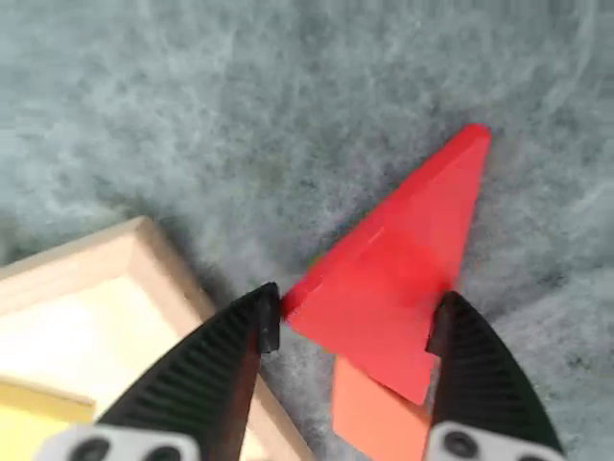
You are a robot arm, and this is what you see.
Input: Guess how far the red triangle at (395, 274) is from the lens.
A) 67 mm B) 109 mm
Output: B
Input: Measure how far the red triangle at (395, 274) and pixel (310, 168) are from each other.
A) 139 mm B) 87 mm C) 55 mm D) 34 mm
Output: D
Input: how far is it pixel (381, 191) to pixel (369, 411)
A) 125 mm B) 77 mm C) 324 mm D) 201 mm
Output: B
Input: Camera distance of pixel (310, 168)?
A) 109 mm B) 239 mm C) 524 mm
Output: A
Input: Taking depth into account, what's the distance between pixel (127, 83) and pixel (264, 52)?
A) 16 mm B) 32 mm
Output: B
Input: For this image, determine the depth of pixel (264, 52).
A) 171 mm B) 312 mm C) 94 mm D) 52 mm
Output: C
